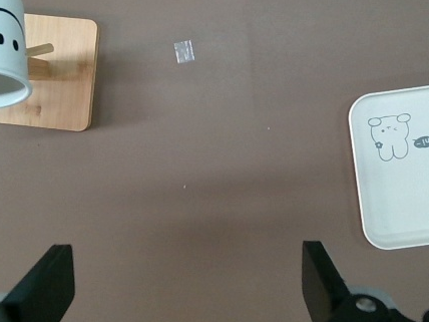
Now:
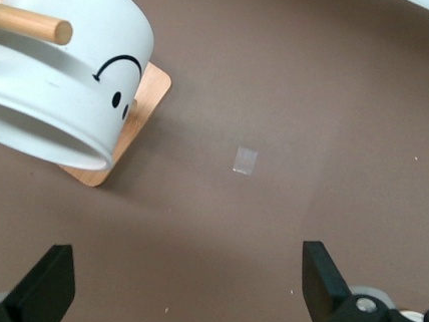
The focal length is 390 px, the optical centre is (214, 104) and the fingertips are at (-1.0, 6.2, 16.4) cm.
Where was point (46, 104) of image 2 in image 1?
out of view
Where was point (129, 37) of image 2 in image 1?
out of view
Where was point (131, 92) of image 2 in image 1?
[12, 30]
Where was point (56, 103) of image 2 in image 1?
out of view
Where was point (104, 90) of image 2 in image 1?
out of view
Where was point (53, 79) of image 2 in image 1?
out of view
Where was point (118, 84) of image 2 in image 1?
out of view
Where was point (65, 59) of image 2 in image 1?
out of view
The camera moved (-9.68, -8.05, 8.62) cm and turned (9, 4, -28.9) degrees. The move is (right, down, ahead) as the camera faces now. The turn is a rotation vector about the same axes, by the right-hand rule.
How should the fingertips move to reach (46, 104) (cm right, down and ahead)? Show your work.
In image 1: out of view, so can't triangulate
Estimated depth ≈ 17.2 cm
Right of the camera = (x - centre x) · depth / focal length = (46 - 214) · 17.2 / 390 = -7.4 cm
Down from the camera = (y - centre y) · depth / focal length = (104 - 104) · 17.2 / 390 = 0.0 cm
From the fingertips = (right, down, depth) - fingertips = (-7.4, 0.0, 17.2) - (-1.0, 6.2, 16.4) = (-6.4, -6.2, 0.8) cm
If I closed now, would that point be between the fingertips? no
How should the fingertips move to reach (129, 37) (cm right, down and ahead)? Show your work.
In image 1: out of view, so can't triangulate
Estimated depth ≈ 21.1 cm
Right of the camera = (x - centre x) · depth / focal length = (129 - 214) · 21.1 / 390 = -4.6 cm
Down from the camera = (y - centre y) · depth / focal length = (37 - 104) · 21.1 / 390 = -3.6 cm
From the fingertips = (right, down, depth) - fingertips = (-4.6, -3.6, 21.1) - (-1.0, 6.2, 16.4) = (-3.6, -9.8, 4.7) cm
If I closed now, would that point be between the fingertips? no
